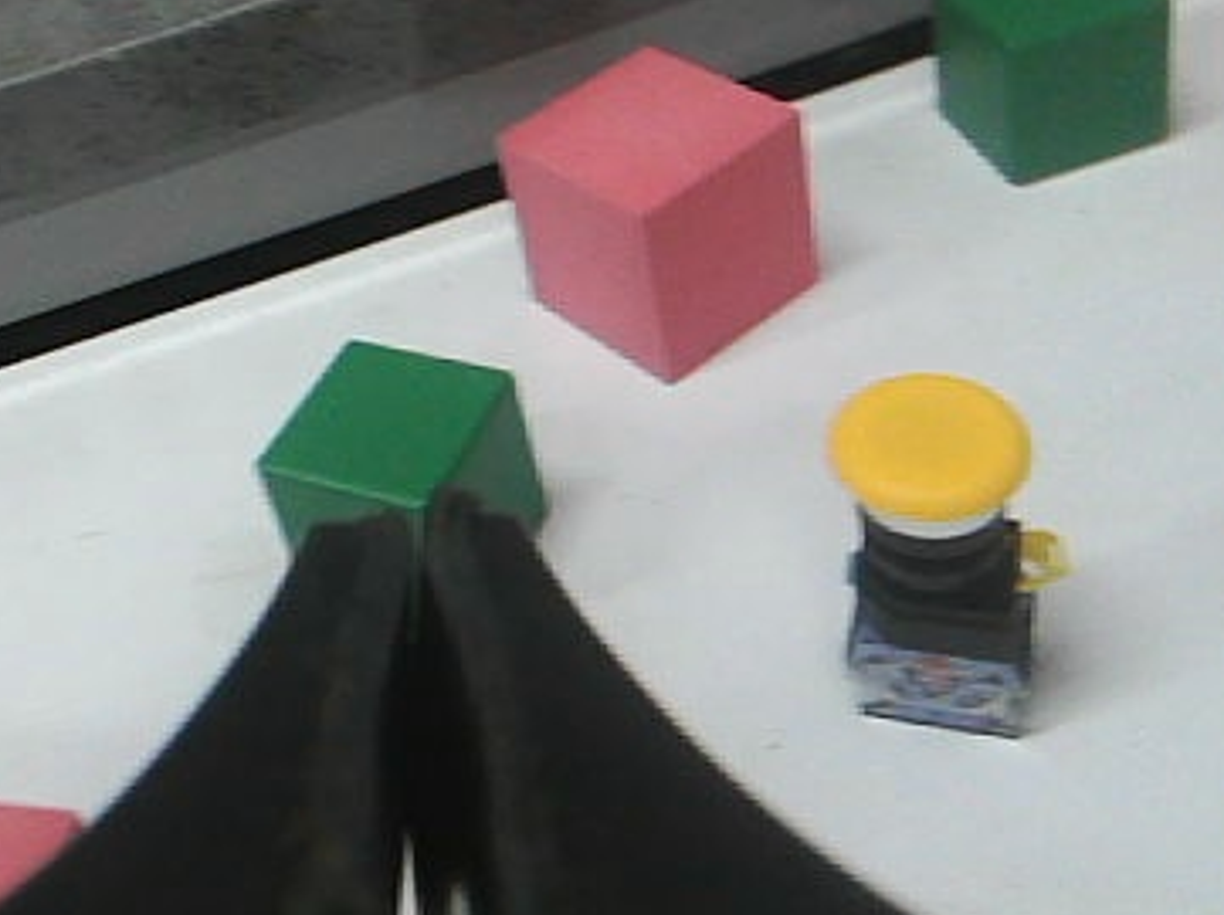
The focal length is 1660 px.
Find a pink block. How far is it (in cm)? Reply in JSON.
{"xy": [652, 181], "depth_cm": 44.3}
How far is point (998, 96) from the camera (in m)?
0.489
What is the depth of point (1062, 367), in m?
0.439
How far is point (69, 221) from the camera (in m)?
0.522
